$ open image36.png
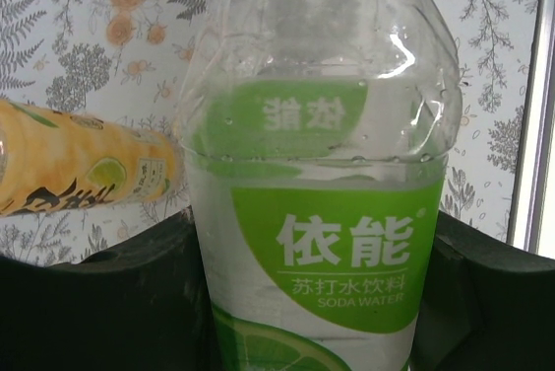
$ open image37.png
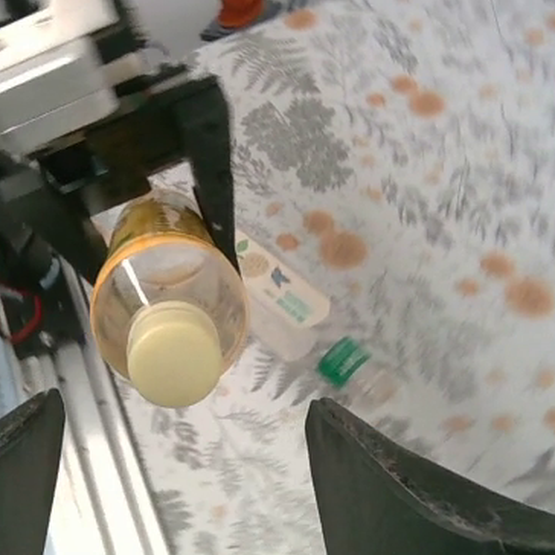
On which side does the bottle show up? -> left
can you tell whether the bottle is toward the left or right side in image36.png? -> left
